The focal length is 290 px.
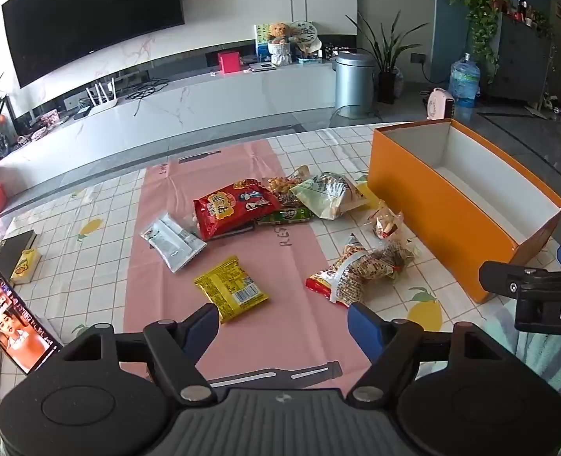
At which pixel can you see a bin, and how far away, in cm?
(354,80), 156.0 cm

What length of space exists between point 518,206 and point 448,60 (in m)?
2.432

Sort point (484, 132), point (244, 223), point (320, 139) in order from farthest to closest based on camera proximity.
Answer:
point (484, 132), point (320, 139), point (244, 223)

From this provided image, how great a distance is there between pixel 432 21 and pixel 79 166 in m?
2.921

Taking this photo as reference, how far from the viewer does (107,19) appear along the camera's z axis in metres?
1.171

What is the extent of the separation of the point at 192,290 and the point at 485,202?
0.551 meters

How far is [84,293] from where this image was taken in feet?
1.244

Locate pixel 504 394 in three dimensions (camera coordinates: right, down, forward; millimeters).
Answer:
(55, 40, 47)

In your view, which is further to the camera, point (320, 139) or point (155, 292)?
point (320, 139)

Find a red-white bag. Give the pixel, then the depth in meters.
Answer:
[354,277], 0.320 meters

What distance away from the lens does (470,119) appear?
1795 mm

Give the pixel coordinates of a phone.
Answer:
(10, 325)

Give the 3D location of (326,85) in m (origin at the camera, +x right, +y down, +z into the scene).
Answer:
(0.296, -0.943, 1.754)

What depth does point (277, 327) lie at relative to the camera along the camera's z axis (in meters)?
0.334

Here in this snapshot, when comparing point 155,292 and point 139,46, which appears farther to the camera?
point 139,46

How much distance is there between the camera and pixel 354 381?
27.6cm

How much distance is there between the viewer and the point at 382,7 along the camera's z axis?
1635mm

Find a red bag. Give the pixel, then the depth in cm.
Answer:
[234, 207], 43.5 cm

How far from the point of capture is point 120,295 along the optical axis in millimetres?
376

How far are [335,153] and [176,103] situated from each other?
1351 mm

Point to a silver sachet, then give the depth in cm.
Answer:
(172, 242), 42.4 cm

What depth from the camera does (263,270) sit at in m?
0.398

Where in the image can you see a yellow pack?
[232,289]
